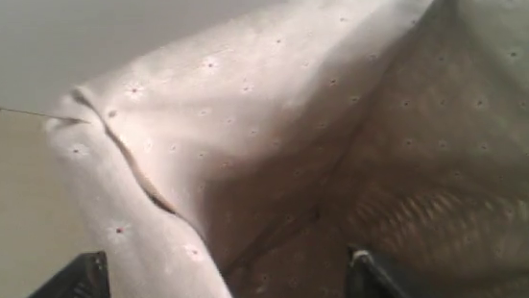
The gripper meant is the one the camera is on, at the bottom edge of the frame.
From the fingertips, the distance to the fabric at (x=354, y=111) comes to 34.0cm.
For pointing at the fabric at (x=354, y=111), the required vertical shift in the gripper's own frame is down.
